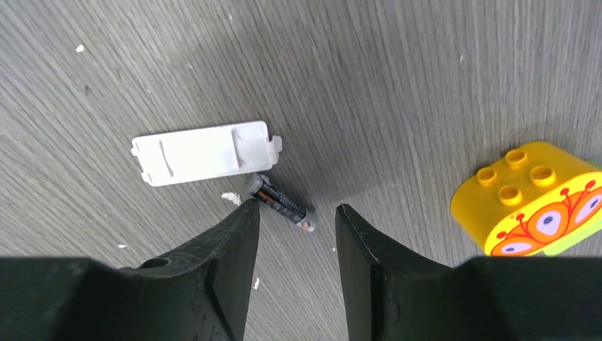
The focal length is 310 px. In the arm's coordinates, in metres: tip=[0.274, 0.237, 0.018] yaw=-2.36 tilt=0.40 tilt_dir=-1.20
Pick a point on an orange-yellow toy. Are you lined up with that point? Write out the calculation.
Orange-yellow toy: at (525, 206)
Spot straight below the gripper: (295, 202)
Gap right in the image ≈ 0.100 m
Gap up in the image ≈ 0.008 m
Image right, in the arm's axes = (cos(yaw), sin(yaw)) = (cos(-2.36), sin(-2.36)) = (-0.710, -0.704)
Image up, in the arm's axes = (-sin(yaw), cos(yaw)) = (0.704, -0.710)
Move = gap right * image right + gap up * image up = 0.100 * (-0.710, -0.704) + 0.008 * (0.704, -0.710) = (-0.065, -0.076) m
New position = tip + move = (0.274, 0.237) + (-0.065, -0.076) = (0.209, 0.161) m
Distance to move = sqrt((-0.065)^2 + (-0.076)^2) = 0.100 m
Lined up (within 0.02 m)? 0.100 >= 0.02, so no
